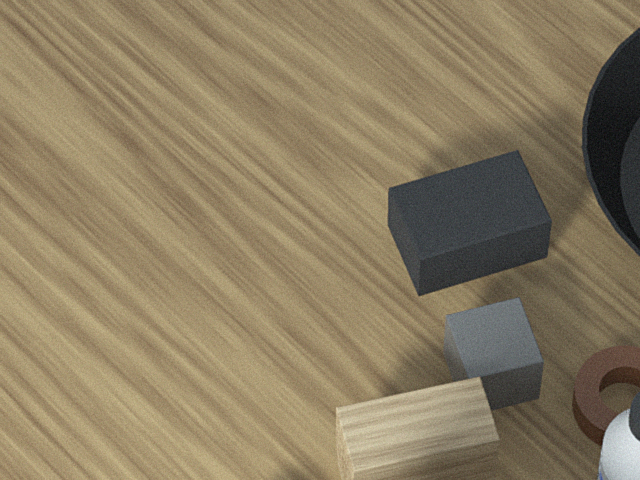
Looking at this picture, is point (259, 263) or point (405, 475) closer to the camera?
point (405, 475)

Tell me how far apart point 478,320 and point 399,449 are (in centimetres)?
10.6

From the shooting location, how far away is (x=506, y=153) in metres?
1.519

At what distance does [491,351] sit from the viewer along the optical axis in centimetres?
144.2

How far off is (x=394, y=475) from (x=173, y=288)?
0.205 metres

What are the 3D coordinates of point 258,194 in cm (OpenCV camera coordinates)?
(-3.8, -2.8, 155.7)

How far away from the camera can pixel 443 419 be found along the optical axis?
1398 millimetres

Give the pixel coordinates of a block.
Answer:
[495, 352]

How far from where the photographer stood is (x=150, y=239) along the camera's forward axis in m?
1.539

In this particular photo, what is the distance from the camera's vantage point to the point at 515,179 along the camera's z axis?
1.508 meters

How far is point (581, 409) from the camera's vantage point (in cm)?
145.1

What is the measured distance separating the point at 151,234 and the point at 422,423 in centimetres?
24.0

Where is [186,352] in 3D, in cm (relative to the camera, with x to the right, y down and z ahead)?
(-7.9, 6.7, 149.6)

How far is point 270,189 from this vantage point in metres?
1.559

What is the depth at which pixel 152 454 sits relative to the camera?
1.459 metres

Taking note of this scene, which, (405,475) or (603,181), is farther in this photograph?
(603,181)

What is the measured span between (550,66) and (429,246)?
0.188 meters
